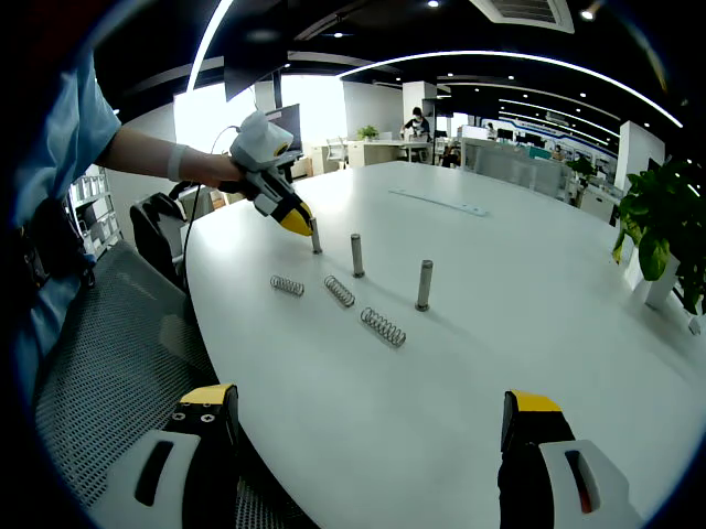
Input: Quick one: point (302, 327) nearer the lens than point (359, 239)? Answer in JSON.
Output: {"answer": true}
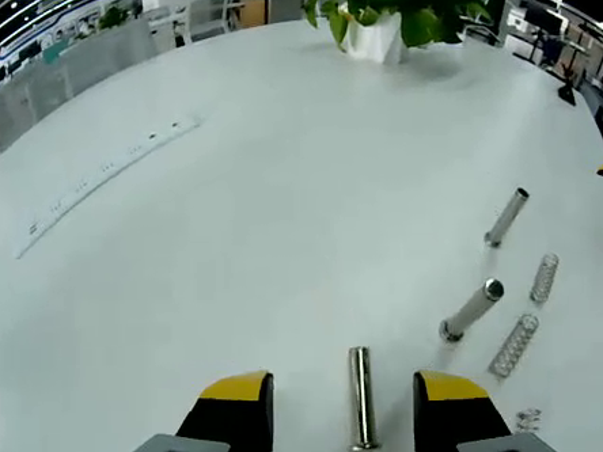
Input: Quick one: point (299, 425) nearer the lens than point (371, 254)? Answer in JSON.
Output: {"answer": true}
